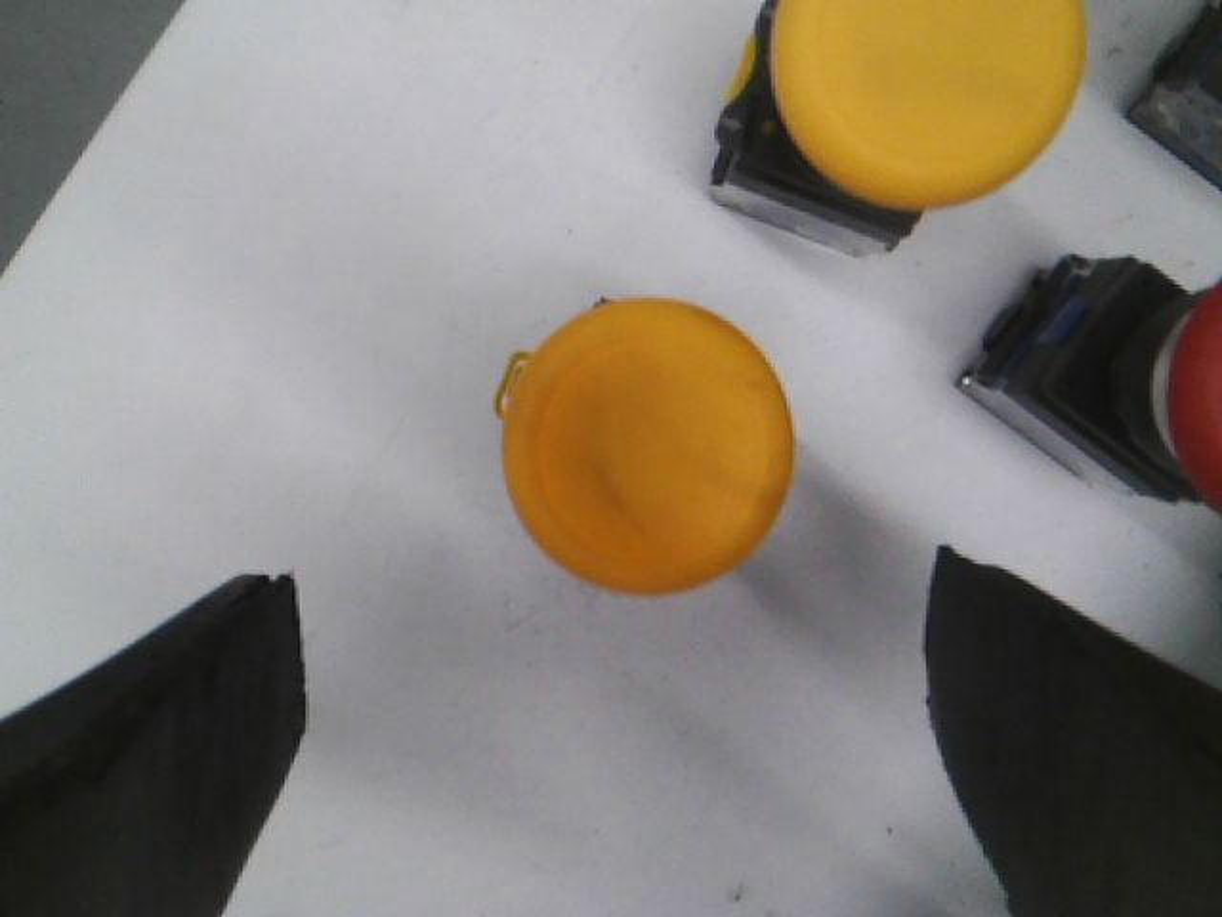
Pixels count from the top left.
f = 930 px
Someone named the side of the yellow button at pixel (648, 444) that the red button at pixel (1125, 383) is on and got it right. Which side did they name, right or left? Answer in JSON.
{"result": "right"}
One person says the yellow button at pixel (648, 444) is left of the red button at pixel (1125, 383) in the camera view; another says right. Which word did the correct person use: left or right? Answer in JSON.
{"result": "left"}
